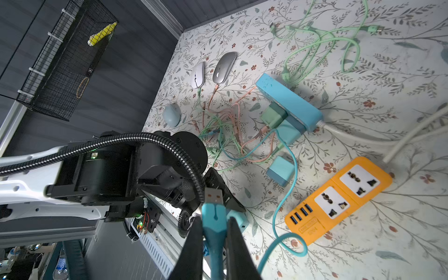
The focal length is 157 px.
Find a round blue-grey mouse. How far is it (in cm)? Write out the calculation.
Pixel: (171, 114)
Edge pixels: (168, 103), (176, 126)
Apparent size = sqrt((176 - 168)**2 + (126 - 103)**2) = 24 px
Actual size ~ 9.2 cm
Depth = focal length * actual size / apparent size = 157 * 9.2 / 24 = 60.2 cm
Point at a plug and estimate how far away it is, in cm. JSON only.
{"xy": [214, 211], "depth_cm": 10.5}
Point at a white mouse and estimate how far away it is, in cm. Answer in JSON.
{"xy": [198, 73], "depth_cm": 58.1}
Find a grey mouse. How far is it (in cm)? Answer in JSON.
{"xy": [225, 64], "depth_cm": 50.7}
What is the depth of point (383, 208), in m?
0.23
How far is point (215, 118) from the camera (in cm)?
49.3
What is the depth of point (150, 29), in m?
0.76
